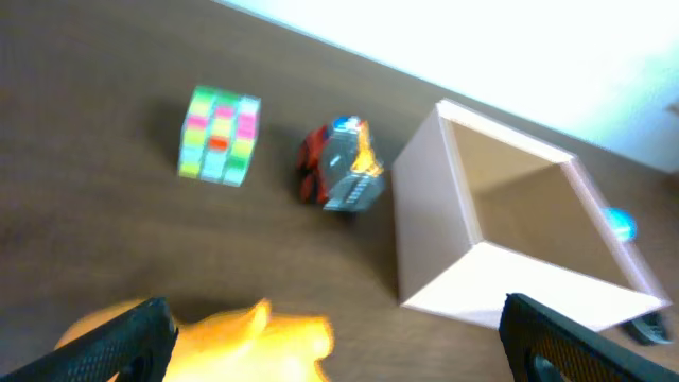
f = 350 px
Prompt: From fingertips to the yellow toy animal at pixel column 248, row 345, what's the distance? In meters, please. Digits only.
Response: 0.099

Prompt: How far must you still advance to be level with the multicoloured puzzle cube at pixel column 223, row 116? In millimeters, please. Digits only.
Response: 216

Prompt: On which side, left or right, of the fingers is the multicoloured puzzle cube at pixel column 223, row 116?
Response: left

